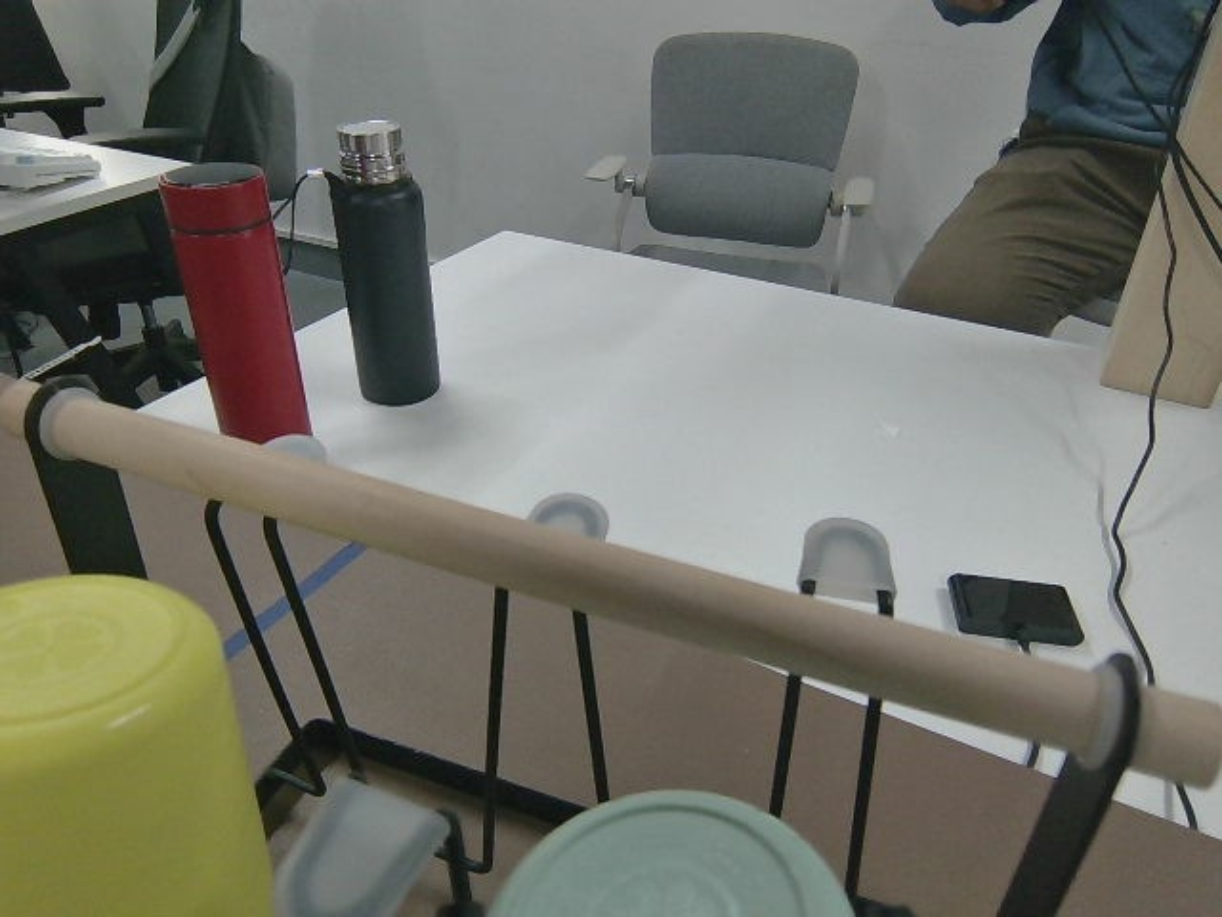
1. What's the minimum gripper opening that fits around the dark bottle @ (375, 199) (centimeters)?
6.7 centimeters
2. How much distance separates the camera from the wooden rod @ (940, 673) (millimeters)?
142 millimeters
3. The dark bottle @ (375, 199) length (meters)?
0.231 meters
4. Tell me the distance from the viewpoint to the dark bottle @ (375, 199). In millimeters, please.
680 millimeters
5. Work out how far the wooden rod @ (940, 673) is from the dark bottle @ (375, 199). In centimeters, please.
63.2 centimeters
